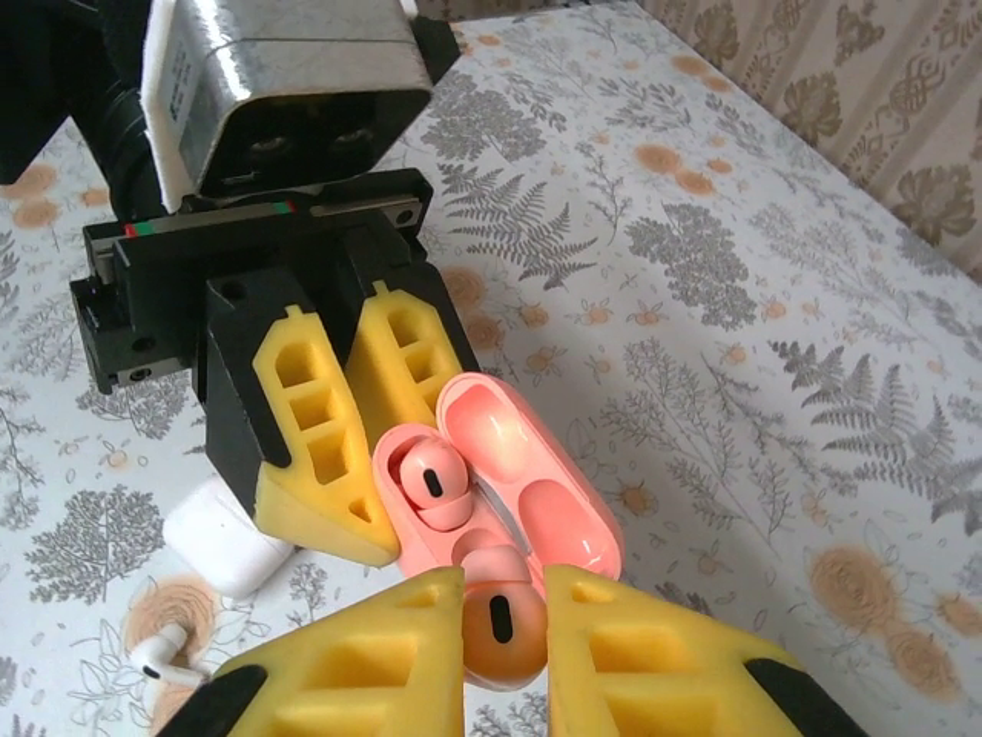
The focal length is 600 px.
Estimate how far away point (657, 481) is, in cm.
33.9
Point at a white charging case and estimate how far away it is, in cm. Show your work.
Position in the image: (209, 530)
Endpoints: (183, 502), (266, 580)
Size in the image = √((266 − 183)² + (580 − 502)²) = 114 px
Actual size ≈ 5.6 cm
Depth = focal length × actual size / size in the image = 600 × 5.6 / 114 = 29.5 cm
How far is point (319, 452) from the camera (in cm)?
14.1
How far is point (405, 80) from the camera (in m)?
0.113
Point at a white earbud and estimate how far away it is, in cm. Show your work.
Position in the image: (151, 656)
Endpoints: (152, 638), (183, 685)
Size in the image = √((183 − 152)² + (685 − 638)²) = 56 px
Actual size ≈ 2.4 cm
Depth = focal length × actual size / size in the image = 600 × 2.4 / 56 = 25.7 cm
